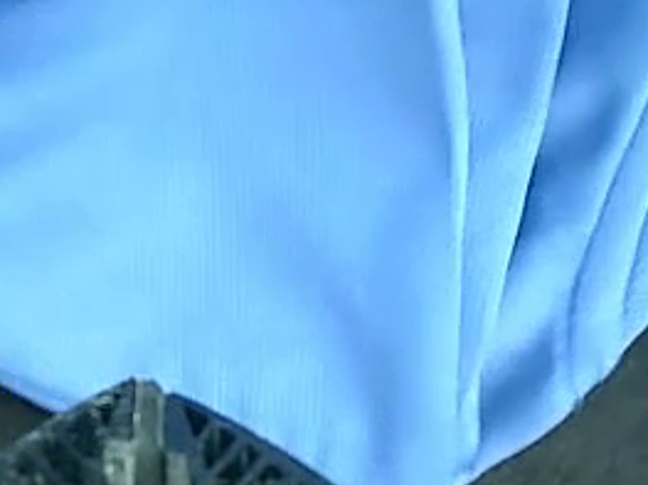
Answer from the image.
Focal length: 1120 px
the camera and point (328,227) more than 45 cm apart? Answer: No.
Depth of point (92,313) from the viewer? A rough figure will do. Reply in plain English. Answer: Roughly 18 cm from the viewpoint.
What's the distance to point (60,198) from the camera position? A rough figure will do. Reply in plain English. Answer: It's roughly 18 cm from the lens.
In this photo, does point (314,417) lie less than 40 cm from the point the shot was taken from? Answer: Yes.
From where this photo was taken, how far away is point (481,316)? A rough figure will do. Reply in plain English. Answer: Looks like 19 cm.
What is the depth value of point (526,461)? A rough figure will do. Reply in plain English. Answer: About 21 cm from the camera.
